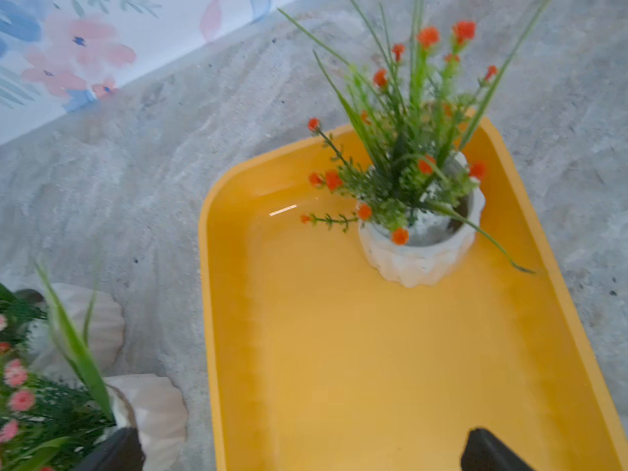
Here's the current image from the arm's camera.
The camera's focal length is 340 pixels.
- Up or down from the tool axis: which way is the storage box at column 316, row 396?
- Down.
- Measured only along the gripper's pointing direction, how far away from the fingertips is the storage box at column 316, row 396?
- About 6.0 inches.
